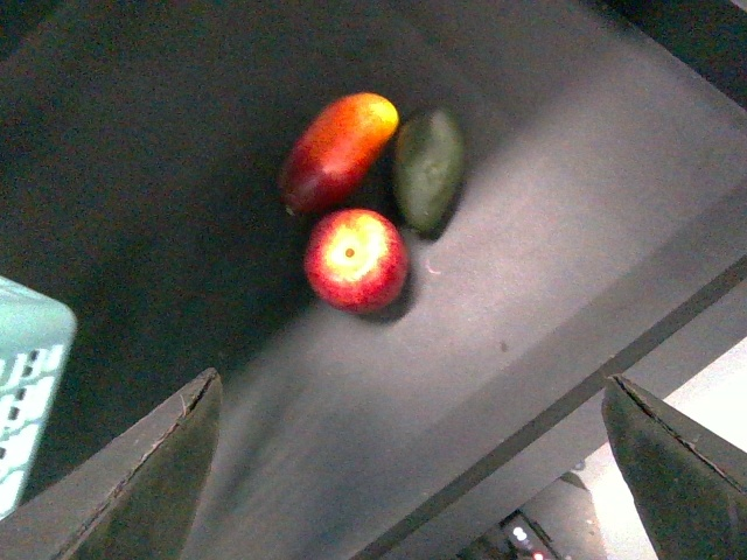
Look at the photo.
**Question:** In this image, how far are the gripper's fingertips from the dark green fruit at (427,168)? [cm]
**Answer:** 28.1 cm

**Question:** Depth estimate for the elongated maroon-orange fruit at (335,151), please. [cm]
**Answer:** 37.2 cm

**Question:** Do you know how far the fingertips are from the red apple at (357,260)? [cm]
**Answer:** 23.1 cm

**Question:** If you want to line up with the elongated maroon-orange fruit at (335,151), is it a left or a right move?
**Answer:** left

